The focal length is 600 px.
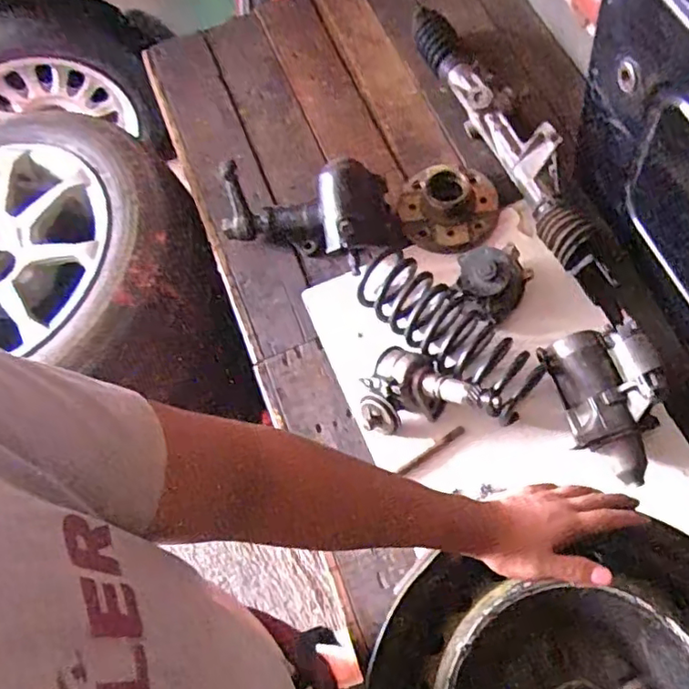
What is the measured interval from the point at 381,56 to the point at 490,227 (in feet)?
1.202

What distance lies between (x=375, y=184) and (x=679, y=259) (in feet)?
1.331

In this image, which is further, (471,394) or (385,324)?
(385,324)

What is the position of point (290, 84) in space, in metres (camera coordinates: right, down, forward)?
(-0.080, -0.430, 1.076)

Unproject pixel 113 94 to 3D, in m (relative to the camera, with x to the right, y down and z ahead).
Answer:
(-0.600, -0.660, 1.787)

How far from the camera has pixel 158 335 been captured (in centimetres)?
91.7

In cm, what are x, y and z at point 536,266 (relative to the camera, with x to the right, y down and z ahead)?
(26.3, -10.3, 79.4)

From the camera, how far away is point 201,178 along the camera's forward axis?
1007 mm

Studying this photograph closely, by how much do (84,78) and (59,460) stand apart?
1723 millimetres

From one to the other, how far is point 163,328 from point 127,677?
70.7cm

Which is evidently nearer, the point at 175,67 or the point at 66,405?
the point at 66,405

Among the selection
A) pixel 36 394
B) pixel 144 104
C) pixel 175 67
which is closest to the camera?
pixel 36 394

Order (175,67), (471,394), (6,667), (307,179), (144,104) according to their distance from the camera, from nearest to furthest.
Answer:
(6,667), (471,394), (307,179), (175,67), (144,104)

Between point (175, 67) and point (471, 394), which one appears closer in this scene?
point (471, 394)

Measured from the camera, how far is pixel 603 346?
27.00 inches

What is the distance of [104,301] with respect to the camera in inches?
35.43

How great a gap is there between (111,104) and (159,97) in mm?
818

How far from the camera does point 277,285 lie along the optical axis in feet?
2.926

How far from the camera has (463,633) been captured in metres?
0.506

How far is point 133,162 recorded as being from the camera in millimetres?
1013

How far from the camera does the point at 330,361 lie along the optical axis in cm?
82.5

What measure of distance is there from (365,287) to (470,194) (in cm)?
20.6

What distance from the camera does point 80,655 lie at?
22.6cm
